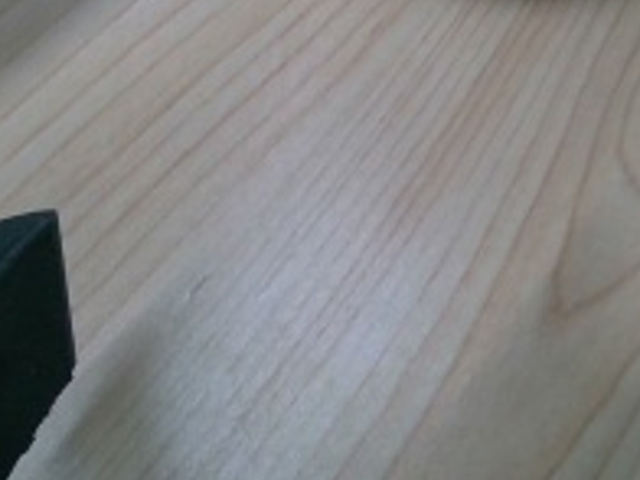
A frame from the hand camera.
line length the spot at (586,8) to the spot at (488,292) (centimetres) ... 5
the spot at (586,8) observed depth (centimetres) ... 10
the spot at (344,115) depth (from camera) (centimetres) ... 9
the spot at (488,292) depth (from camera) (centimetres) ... 8
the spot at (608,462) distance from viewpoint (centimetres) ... 7
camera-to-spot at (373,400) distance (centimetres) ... 7
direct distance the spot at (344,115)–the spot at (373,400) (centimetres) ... 4
